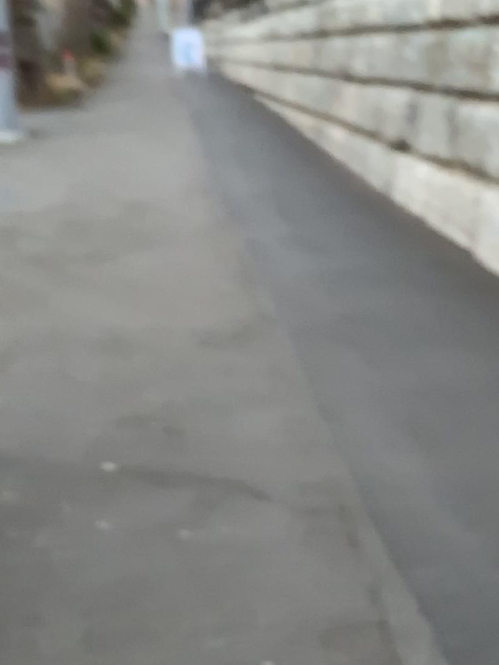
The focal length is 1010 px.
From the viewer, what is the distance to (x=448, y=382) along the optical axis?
3985 mm

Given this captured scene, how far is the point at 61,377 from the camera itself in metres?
4.16

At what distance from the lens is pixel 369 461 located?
132 inches

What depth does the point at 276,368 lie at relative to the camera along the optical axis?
4.17 m

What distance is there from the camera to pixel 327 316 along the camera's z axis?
187 inches

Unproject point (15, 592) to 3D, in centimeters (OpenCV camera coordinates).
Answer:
(-63, 69, 274)

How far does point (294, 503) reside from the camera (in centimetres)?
311

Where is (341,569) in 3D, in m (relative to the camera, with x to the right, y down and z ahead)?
(0.24, 0.62, 2.76)

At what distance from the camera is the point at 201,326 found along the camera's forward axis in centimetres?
468

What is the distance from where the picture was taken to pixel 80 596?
2697mm

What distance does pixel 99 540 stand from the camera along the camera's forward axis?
2951 millimetres
